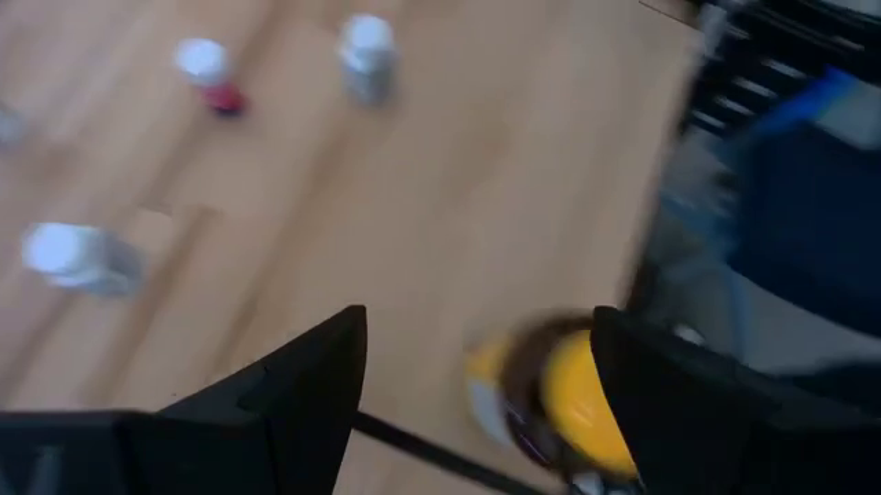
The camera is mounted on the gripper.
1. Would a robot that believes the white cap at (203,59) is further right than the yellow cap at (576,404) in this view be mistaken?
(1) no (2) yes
(2) yes
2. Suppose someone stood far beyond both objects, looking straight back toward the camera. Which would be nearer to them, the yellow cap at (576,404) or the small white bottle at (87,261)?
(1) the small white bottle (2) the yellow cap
(1) the small white bottle
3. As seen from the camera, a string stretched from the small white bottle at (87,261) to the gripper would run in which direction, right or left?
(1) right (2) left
(1) right
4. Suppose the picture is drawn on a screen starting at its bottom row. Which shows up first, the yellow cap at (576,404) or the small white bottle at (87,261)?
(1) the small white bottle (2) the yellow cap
(2) the yellow cap
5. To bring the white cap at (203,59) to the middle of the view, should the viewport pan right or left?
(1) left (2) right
(1) left
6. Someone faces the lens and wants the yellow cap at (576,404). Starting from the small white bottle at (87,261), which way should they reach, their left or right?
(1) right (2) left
(2) left
